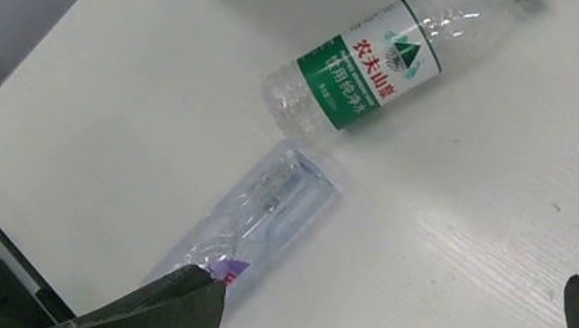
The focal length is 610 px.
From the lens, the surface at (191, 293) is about 5in away.
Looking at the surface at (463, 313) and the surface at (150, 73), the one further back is the surface at (150, 73).
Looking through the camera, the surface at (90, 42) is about 25in away.
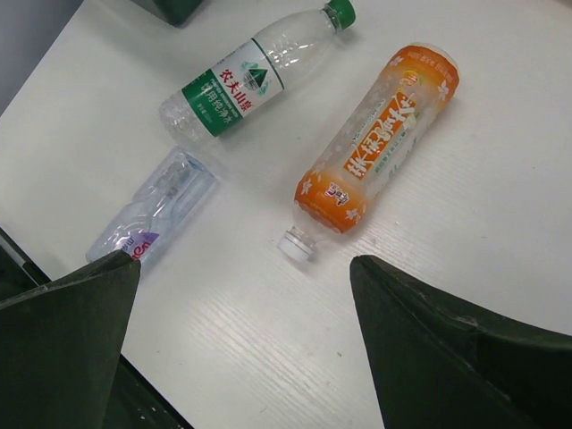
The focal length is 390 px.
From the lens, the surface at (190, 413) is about 15in away.
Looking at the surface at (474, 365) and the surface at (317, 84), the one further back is the surface at (317, 84).
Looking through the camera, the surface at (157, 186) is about 15in away.
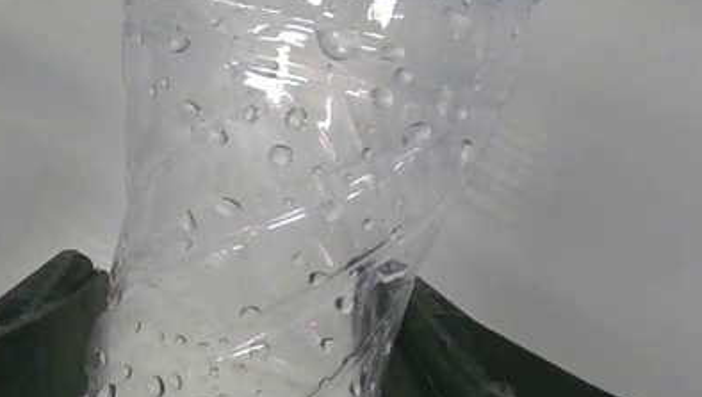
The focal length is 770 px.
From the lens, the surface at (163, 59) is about 4in away.
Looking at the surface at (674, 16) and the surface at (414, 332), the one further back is the surface at (674, 16).
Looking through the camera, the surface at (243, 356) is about 4in away.
